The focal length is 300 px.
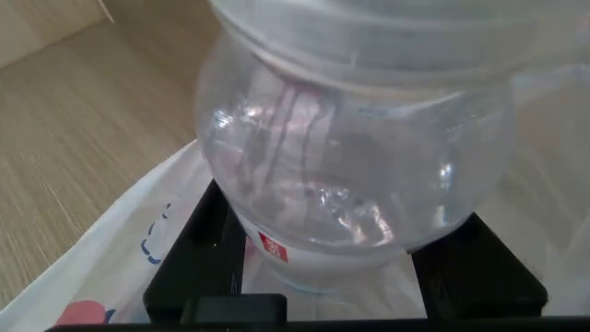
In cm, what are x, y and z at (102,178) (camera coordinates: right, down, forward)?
(-16.4, 1.2, 25.8)

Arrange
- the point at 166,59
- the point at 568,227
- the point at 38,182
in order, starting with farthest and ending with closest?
the point at 166,59, the point at 38,182, the point at 568,227

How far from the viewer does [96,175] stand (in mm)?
261

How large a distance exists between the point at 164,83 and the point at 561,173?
0.38m

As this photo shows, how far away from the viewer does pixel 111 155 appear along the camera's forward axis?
272 mm

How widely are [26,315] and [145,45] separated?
0.31 meters

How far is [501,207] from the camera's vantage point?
0.729 feet

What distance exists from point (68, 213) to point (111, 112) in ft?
0.37

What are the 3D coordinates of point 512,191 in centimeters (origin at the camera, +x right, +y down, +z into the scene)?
(17.0, 2.1, 22.8)

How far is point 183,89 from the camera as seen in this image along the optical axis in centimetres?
31.5

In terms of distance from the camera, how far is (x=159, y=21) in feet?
1.28

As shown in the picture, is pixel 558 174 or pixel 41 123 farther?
pixel 41 123

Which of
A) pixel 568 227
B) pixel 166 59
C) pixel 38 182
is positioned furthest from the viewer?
pixel 166 59

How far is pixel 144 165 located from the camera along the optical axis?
263 millimetres

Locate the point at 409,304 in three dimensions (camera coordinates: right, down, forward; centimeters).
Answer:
(6.9, 8.3, 17.4)

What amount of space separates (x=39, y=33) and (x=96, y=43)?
0.06 metres

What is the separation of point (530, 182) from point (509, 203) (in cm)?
2.9

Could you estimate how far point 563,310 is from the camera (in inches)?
7.17

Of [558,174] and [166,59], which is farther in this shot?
[166,59]

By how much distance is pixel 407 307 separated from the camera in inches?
6.83

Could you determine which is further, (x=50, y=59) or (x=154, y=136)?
(x=50, y=59)

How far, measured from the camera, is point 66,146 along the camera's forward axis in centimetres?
28.1

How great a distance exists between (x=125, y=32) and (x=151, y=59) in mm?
75
